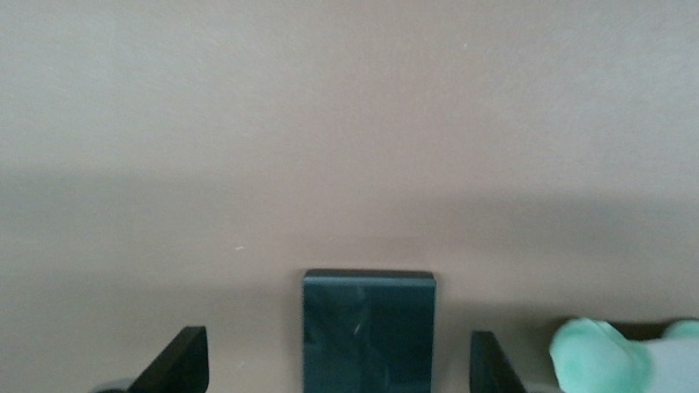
(1) Sideways and up-down adjustment to point the claw at the green plush dinosaur?
Solution: right: 14.1 centimeters; down: 2.8 centimeters
(2) What is the depth gap between the gripper fingertips and the green plush dinosaur, along the approach direction only?
Solution: 2.0 centimeters
